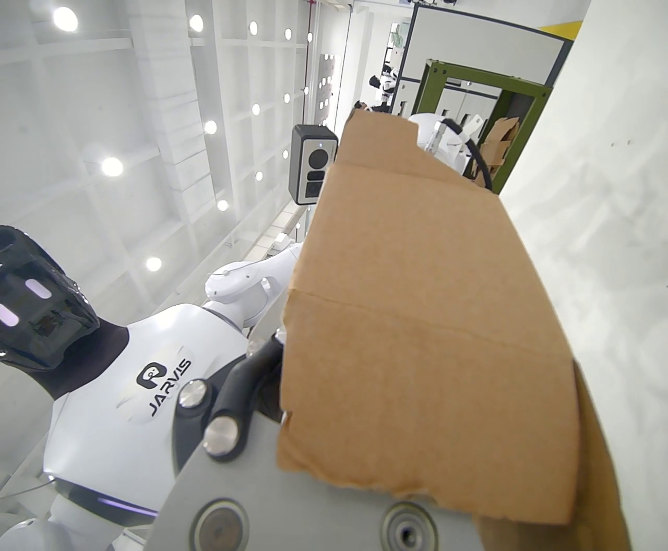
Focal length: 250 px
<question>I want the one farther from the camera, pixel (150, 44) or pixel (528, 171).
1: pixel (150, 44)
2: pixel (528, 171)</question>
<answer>1</answer>
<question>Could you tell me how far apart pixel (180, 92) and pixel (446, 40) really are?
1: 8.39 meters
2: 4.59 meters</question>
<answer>2</answer>
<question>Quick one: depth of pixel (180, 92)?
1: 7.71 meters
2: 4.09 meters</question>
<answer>2</answer>
